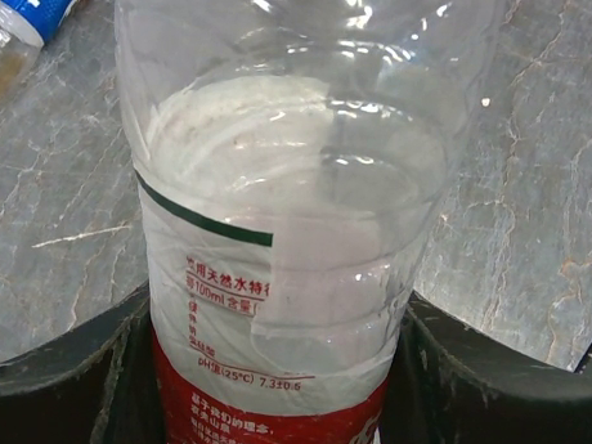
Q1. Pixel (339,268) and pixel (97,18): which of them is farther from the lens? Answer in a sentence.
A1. Pixel (97,18) lies farther out.

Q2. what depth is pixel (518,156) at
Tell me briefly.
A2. 37 centimetres from the camera.

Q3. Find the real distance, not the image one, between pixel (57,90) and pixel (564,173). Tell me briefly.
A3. About 38 centimetres.

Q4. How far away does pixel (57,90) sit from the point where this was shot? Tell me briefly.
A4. Roughly 37 centimetres from the viewpoint.

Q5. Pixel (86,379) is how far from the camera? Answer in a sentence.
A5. It's 7 centimetres away.

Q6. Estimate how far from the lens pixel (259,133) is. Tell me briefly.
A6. Roughly 7 centimetres from the viewpoint.

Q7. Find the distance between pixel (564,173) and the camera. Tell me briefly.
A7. Somewhere near 37 centimetres.

